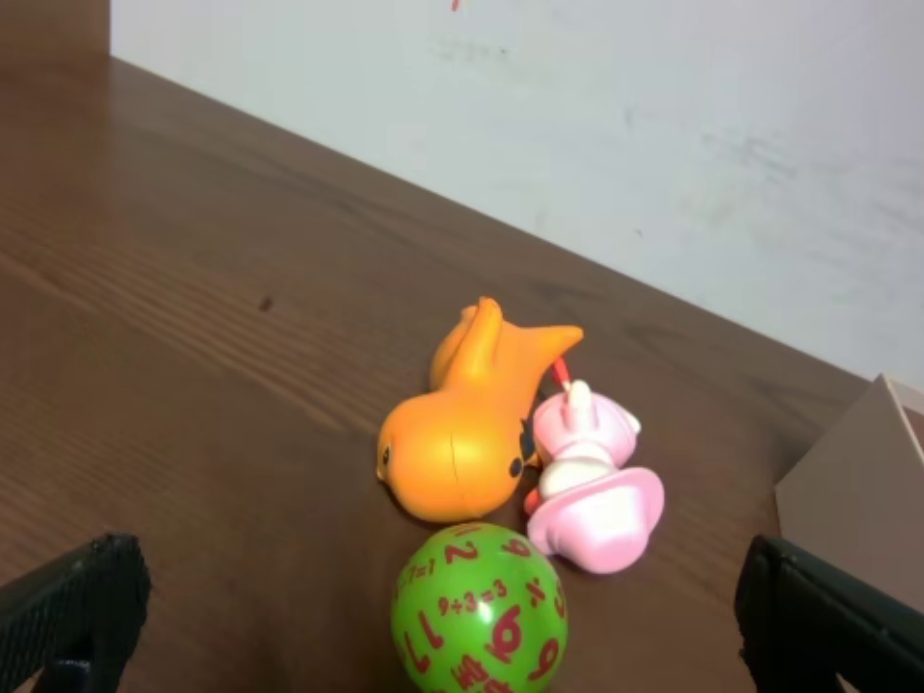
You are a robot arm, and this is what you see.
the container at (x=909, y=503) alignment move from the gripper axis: 21.5 cm to the right; 11.3 cm down
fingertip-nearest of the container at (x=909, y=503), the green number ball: the green number ball
